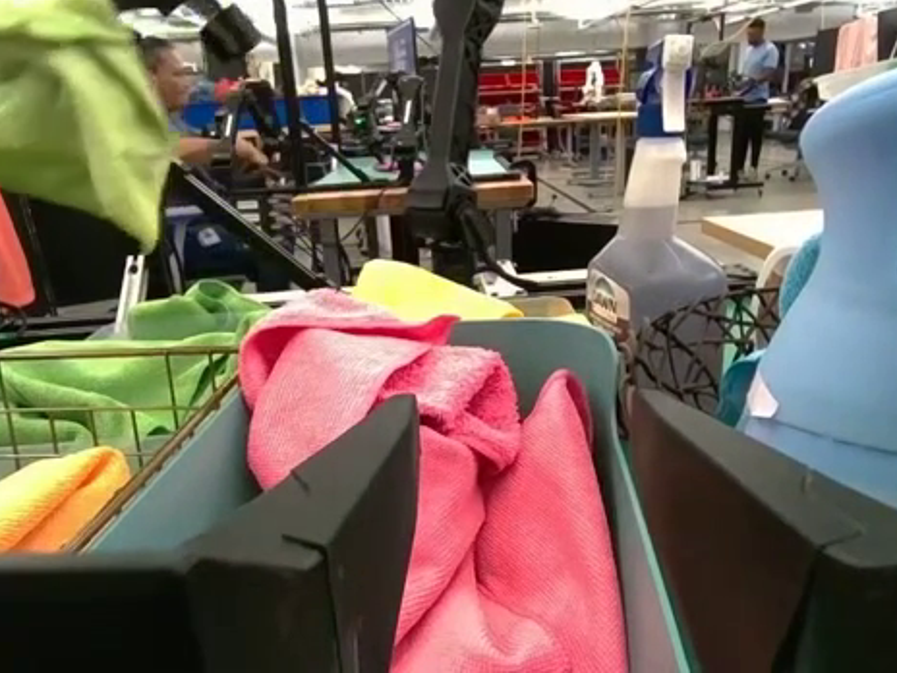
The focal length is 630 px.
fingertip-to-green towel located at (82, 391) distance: 0.352 metres
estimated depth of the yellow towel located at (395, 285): 0.527 metres
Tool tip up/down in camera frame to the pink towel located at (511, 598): down
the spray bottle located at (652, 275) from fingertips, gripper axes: right: 0.123 metres; down: 0.064 metres; forward: 0.326 metres
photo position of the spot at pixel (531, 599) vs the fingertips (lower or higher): lower
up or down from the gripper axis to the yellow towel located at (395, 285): down
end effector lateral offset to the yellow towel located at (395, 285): left: 0.065 metres
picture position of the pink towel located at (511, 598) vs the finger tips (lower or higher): lower
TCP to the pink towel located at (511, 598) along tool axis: 0.125 metres
